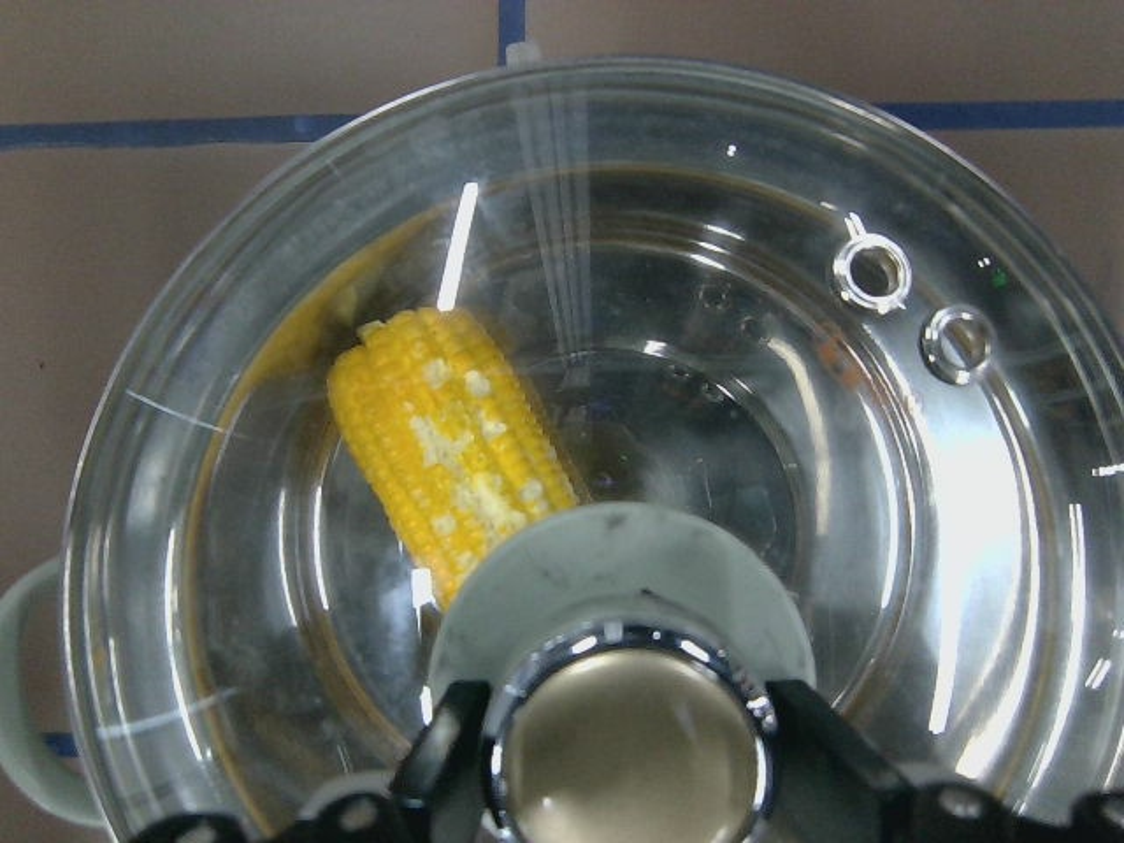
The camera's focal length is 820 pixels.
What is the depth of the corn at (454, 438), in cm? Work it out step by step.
Physical size ~ 4.9 cm
Endpoints: (371, 486), (527, 398)
Apparent size = sqrt((527 - 371)**2 + (486 - 398)**2) = 179 px
Distance = focal length * physical size / apparent size = 820 * 4.9 / 179 = 22.4 cm
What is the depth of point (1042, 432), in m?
0.190
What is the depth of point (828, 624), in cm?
26.7
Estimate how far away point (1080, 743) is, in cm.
19.0
